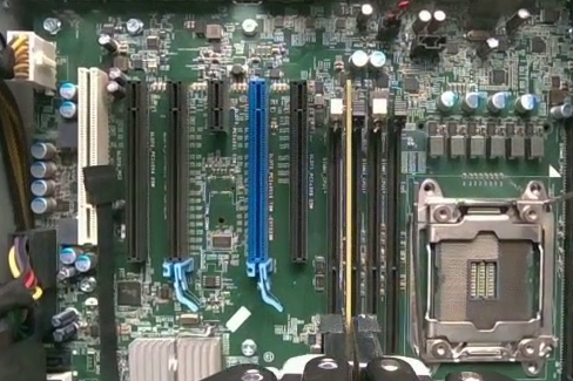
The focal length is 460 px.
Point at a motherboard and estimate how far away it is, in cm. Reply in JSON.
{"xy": [221, 208], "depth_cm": 23.8}
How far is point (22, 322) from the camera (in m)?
0.21
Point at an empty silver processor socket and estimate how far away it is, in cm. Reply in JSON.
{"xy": [483, 266], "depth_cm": 23.9}
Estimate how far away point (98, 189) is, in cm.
21.5
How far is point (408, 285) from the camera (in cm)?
23.9
